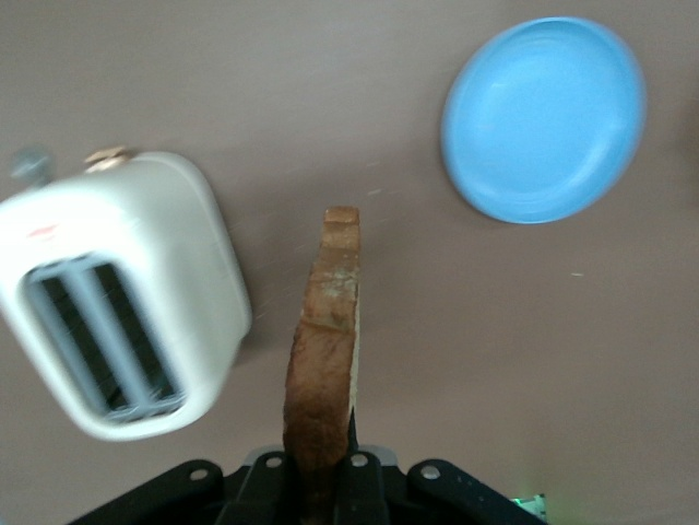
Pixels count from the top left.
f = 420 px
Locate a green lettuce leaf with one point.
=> I don't see a green lettuce leaf.
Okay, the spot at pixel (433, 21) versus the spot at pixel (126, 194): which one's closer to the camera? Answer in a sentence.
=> The spot at pixel (126, 194) is in front.
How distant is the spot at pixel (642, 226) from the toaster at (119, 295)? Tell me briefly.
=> 21.9 inches
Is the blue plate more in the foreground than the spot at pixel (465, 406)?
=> yes
